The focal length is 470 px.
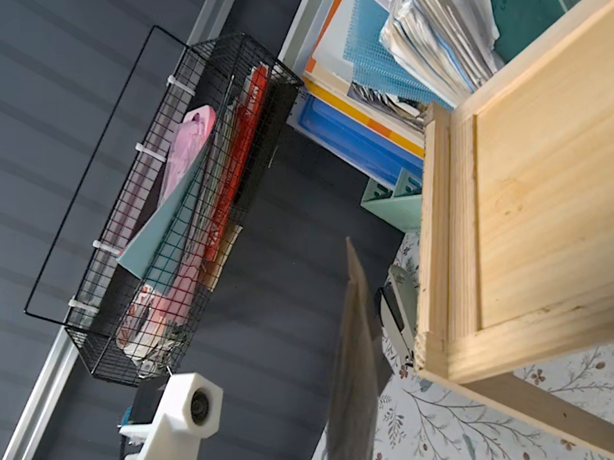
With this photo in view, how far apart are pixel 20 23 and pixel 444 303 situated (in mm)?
577

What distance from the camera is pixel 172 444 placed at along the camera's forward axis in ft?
0.851

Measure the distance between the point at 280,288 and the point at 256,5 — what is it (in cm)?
36.3

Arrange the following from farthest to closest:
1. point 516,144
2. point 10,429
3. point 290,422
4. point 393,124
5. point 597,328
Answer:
1. point 290,422
2. point 10,429
3. point 393,124
4. point 516,144
5. point 597,328

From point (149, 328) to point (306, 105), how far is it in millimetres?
302

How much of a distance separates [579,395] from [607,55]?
270mm

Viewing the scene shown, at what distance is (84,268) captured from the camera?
1.962 feet

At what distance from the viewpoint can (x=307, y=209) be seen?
708 millimetres

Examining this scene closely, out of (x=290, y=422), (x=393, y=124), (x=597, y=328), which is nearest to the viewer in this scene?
(x=597, y=328)

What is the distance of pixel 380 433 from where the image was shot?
56.7 cm

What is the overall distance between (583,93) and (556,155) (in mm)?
32

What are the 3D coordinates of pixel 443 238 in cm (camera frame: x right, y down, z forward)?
(7.8, 0.6, 26.3)

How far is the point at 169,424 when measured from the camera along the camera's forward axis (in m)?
0.264

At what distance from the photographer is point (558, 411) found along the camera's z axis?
0.847ft

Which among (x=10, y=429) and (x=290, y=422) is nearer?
(x=10, y=429)

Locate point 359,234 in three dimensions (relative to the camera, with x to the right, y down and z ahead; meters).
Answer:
(0.085, 0.011, 0.738)

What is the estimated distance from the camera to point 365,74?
0.460 metres

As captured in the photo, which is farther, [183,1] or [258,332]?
[258,332]

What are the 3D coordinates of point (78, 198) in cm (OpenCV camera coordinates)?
(-27.8, -3.1, 59.7)

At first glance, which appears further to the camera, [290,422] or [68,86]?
[290,422]

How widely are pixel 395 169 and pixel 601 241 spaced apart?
440 mm

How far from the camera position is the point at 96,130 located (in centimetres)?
60.2

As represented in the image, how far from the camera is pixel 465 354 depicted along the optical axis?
215mm
